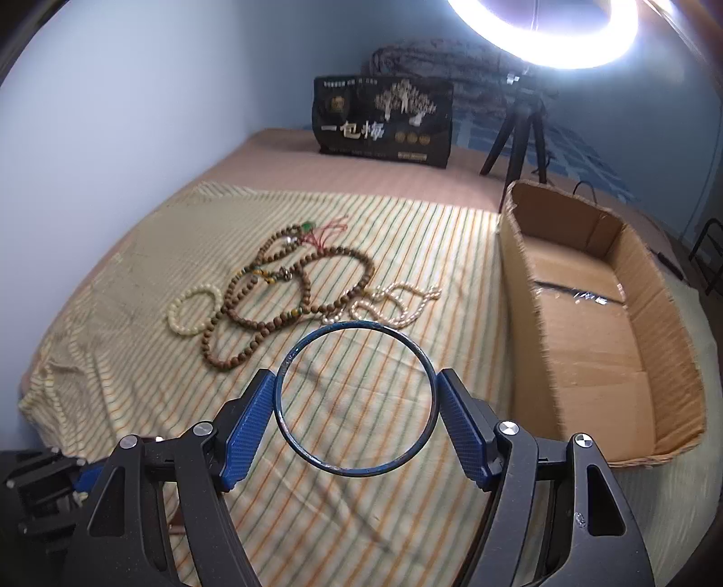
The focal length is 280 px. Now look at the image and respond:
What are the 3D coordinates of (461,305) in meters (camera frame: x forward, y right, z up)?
(0.210, 0.084, -0.004)

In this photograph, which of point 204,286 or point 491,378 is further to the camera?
point 204,286

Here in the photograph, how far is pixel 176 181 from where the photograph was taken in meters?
0.411

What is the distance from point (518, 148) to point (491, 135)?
448mm

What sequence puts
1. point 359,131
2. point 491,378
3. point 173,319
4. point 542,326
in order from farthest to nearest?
1. point 359,131
2. point 173,319
3. point 491,378
4. point 542,326

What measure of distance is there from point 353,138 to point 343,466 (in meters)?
0.450

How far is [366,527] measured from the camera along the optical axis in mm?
115

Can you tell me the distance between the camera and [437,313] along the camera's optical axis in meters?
0.207

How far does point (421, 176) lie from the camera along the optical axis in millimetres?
371

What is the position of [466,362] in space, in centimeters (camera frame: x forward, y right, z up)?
(17.8, 7.6, -4.3)

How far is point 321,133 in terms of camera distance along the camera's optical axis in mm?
417

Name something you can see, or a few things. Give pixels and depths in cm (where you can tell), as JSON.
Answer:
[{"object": "striped cloth", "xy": [135, 316], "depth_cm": 22.4}, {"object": "tangled brown bead strands", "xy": [293, 289]}, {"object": "white bead bracelet", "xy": [191, 312]}, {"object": "pale pearl-like strand", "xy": [397, 303]}, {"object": "dark metal bangle", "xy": [293, 356]}, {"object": "cardboard box", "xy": [669, 316]}]

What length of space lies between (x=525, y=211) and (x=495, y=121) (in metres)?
0.783

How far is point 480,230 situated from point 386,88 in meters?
0.269

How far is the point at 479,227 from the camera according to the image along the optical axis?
0.276 m

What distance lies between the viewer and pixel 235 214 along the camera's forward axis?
0.321 metres

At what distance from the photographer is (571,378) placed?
15.1 cm

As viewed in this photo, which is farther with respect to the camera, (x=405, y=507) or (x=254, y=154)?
(x=254, y=154)
